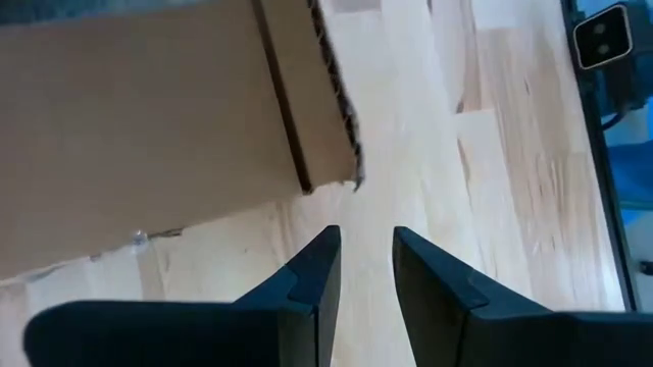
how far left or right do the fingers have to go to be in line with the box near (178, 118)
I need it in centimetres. Something like 12.6 centimetres to the left.
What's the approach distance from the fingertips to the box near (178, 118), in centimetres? About 15.7 centimetres along the axis.
